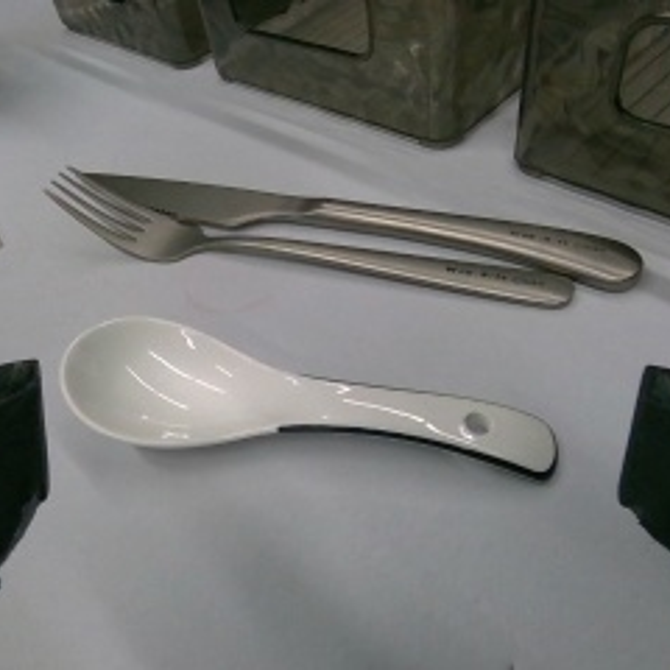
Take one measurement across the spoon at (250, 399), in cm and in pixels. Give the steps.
Physical size ≈ 13.4 cm
Opposite edges: (61, 368), (554, 450)
Size in the image = √((554 - 61)² + (450 - 368)²) = 500 px
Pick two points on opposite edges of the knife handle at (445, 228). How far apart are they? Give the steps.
Physical size ≈ 10.8 cm
Opposite edges: (318, 201), (637, 270)
Size in the image = √((637 - 318)² + (270 - 201)²) = 326 px
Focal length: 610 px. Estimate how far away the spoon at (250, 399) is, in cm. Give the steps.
Depth = focal length × physical size / size in the image = 610 × 13.4 / 500 = 16.3 cm
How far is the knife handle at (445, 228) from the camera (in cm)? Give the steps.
Depth = focal length × physical size / size in the image = 610 × 10.8 / 326 = 20.2 cm
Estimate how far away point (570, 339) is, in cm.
17.1
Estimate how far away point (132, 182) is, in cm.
26.8
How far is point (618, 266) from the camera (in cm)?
18.0
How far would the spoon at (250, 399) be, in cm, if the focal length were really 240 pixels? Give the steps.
Depth = focal length × physical size / size in the image = 240 × 13.4 / 500 = 6.4 cm
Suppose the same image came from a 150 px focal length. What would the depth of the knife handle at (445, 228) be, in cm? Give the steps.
Depth = focal length × physical size / size in the image = 150 × 10.8 / 326 = 5.0 cm
